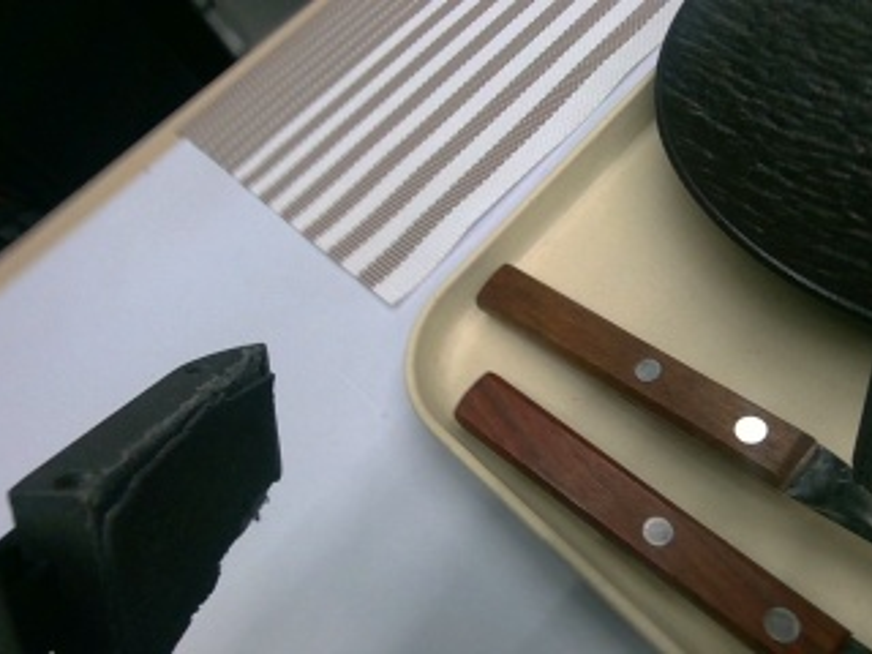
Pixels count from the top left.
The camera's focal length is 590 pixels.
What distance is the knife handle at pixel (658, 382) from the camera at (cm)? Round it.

14 cm.

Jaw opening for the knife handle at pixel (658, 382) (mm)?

13 mm.

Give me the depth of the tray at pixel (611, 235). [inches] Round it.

7 in.

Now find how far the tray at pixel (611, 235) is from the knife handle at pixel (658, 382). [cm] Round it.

6 cm.

